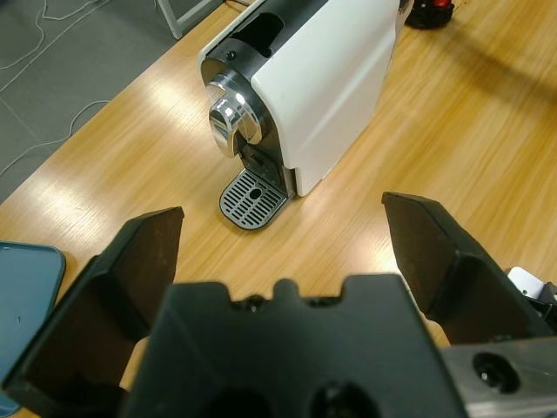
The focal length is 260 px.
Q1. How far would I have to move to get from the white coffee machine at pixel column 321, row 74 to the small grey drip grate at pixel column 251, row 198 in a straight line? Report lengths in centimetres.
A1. 19.2 cm

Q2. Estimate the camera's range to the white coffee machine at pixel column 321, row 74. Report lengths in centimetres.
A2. 22.3 cm

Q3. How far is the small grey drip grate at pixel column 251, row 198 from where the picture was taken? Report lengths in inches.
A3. 14.6 in

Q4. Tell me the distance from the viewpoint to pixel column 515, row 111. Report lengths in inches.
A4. 15.8 in

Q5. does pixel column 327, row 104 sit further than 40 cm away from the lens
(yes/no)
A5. no

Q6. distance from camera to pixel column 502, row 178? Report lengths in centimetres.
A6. 36.9 cm

